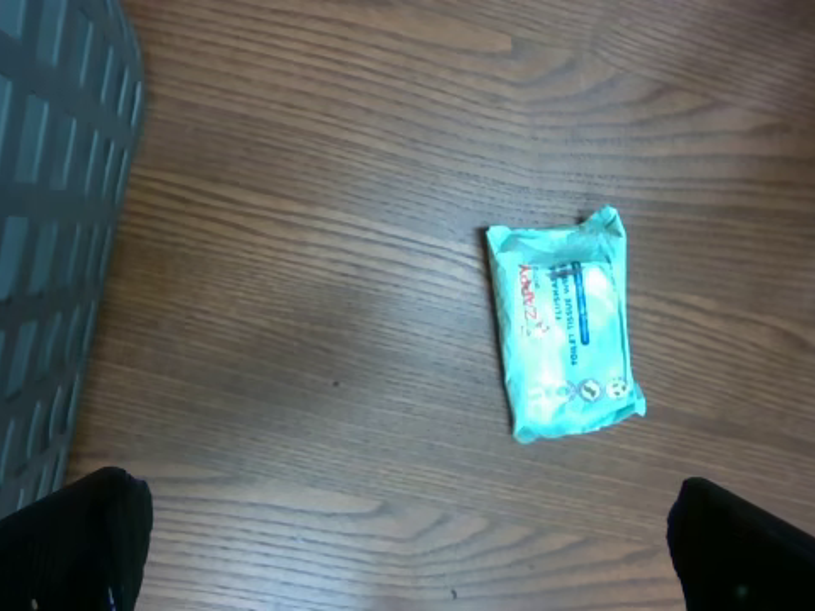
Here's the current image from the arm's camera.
> Determine how far the end effector tips are from the teal packet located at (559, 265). Roughly is fine.
Around 239 millimeters.
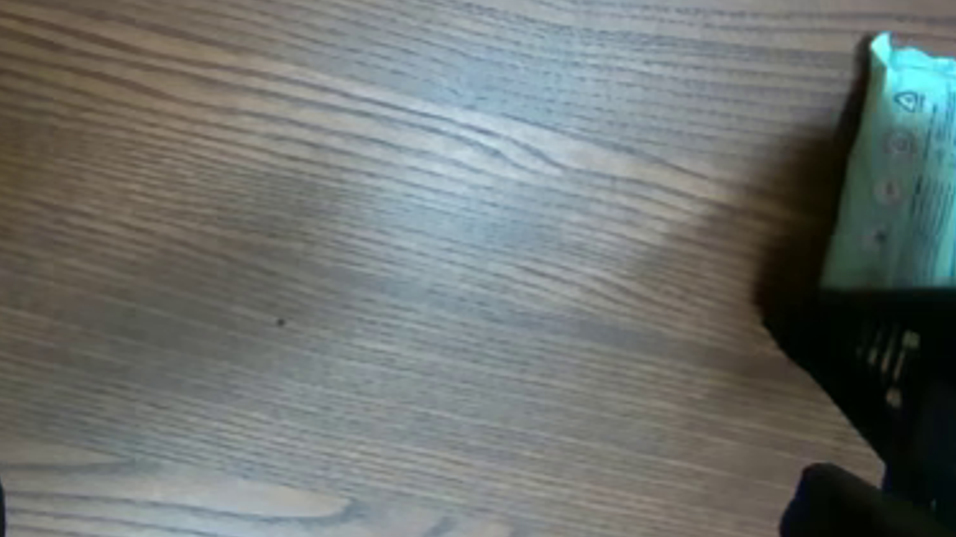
> Determine how far the end effector tips are from the teal packet. Roughly is fine.
Around 318 millimeters.
